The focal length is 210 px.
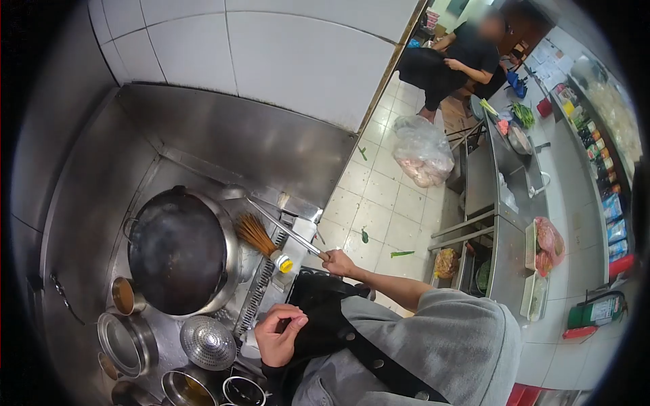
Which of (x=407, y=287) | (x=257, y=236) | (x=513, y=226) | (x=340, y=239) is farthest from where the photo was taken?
(x=340, y=239)

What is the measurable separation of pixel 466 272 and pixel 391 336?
4.126 ft

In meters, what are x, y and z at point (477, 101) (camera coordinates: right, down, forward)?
(1.574, -1.145, 1.589)

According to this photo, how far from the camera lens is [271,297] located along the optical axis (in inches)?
26.91

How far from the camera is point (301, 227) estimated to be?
0.80 m

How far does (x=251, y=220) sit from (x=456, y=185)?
1.97 m

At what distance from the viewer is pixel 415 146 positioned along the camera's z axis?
1722 millimetres

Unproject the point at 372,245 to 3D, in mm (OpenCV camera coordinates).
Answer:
(344, 307, 1664)

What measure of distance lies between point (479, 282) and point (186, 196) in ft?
5.47

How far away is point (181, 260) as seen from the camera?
638mm

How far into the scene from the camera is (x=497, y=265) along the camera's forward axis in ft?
2.69

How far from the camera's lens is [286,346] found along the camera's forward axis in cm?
29.4

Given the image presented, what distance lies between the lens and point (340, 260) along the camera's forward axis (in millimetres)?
650

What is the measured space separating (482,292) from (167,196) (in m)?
1.80

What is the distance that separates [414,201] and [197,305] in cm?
183.9

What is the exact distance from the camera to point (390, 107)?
2.29m

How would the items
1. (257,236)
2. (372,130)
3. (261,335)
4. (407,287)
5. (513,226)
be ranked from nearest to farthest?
(261,335) < (407,287) < (257,236) < (513,226) < (372,130)

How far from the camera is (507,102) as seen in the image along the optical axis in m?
1.75

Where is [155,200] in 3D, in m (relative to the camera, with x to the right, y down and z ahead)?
(-0.718, -0.030, 0.631)

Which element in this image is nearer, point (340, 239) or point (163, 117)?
point (163, 117)

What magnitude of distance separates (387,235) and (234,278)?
131.1 centimetres

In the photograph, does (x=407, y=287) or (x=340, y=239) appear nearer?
(x=407, y=287)
